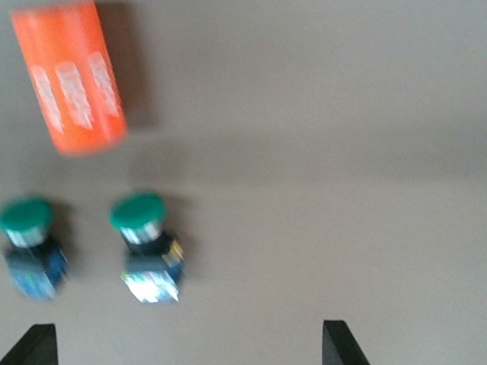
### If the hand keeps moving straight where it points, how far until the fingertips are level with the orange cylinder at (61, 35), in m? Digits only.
0.087

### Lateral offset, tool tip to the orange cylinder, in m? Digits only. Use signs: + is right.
-0.075

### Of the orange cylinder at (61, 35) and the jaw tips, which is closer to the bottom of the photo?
the jaw tips

